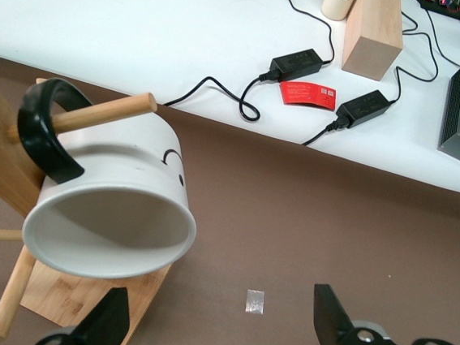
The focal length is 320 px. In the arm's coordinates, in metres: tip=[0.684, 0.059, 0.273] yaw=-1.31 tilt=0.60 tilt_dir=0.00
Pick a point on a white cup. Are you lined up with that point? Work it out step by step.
White cup: at (118, 221)
Where the gripper would land if lowered vertically: (199, 322)
Error right in the image ≈ -0.071 m
Error up in the image ≈ 0.056 m
Image right, in the arm's axes = (cos(yaw), sin(yaw)) = (cos(-1.31), sin(-1.31)) = (0.258, -0.966)
Image up, in the arm's axes = (-sin(yaw), cos(yaw)) = (0.966, 0.258)
Move = error right × image right + error up × image up = -0.071 × (0.258, -0.966) + 0.056 × (0.966, 0.258) = (0.036, 0.083) m
Target = tip + move = (0.684, 0.059) + (0.036, 0.083) = (0.720, 0.142) m
Distance to move = √(0.036² + 0.083²) = 0.090 m
Lined up (within 0.02 m)? 0.090 ≥ 0.02, so no
